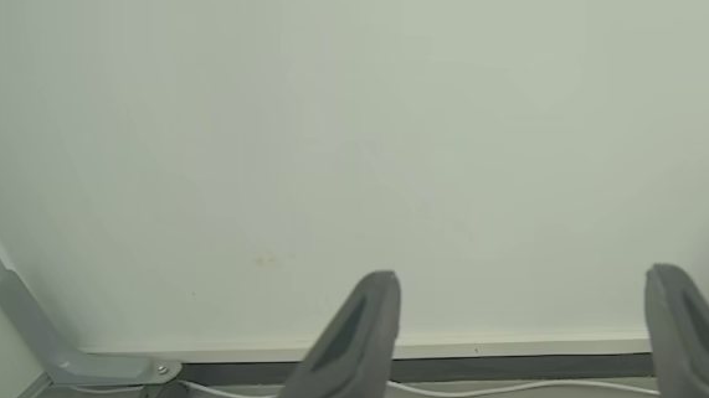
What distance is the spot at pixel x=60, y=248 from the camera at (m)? 0.98 m, roughly.
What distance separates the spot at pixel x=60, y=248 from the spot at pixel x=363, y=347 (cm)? Estimated: 98 cm.
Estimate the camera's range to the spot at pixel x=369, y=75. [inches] 27 in.
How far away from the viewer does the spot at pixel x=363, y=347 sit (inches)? The depth is 4 in.
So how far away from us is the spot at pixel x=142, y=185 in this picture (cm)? 87 cm, roughly.
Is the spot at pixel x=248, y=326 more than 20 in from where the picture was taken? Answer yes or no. Yes
